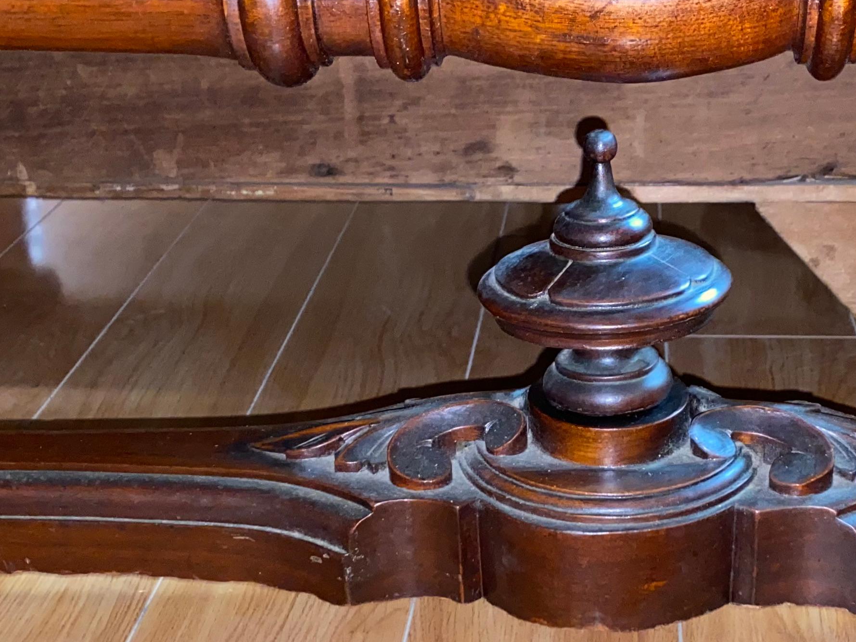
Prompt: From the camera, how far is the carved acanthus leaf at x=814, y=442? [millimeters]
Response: About 757 millimetres

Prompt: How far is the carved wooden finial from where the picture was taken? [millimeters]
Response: About 700 millimetres

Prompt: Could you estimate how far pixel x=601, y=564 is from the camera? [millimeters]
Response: About 725 millimetres

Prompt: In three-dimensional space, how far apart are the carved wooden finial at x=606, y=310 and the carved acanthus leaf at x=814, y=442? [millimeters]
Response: About 125 millimetres

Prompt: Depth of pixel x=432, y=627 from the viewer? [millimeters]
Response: About 787 millimetres

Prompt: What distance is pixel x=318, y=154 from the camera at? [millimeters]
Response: About 1043 millimetres

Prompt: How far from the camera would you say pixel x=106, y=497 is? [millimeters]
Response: About 769 millimetres

